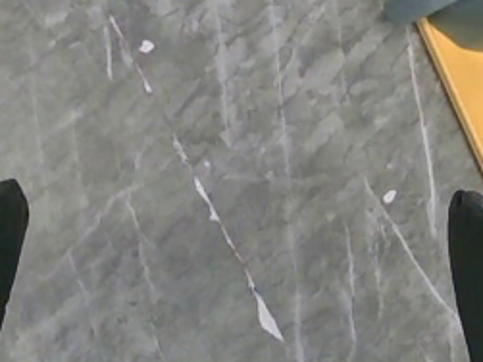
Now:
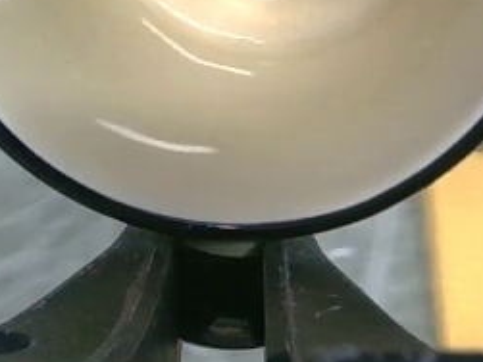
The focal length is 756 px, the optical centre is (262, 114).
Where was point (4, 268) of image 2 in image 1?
[63, 319]
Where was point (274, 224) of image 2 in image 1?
moved
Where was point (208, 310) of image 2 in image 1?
moved
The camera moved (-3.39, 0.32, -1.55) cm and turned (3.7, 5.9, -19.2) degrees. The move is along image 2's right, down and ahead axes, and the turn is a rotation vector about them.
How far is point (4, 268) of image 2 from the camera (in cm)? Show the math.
Match in image 1: (63, 319)
Lens distortion: small
Corrected for the turn = (63, 319) rotated by (-3.7, -5.9, 19.2) degrees = (-95, 285)
Shift in x = -95 - 4 = -99 px
Pixels from centre = -95 - 262 = -357 px
Depth = (focal length * move right - pixels from centre * move ahead) / shift = (756 * (-3.39) - (-357) * (-1.55)) / (-99) = (-2562.84 - 553.35) / (-99) = -3116.19 / (-99) = 31.5 cm
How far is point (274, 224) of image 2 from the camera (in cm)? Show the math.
Match in image 1: it moved, so can't triangulate
Depth by eye ≈ 10.4 cm
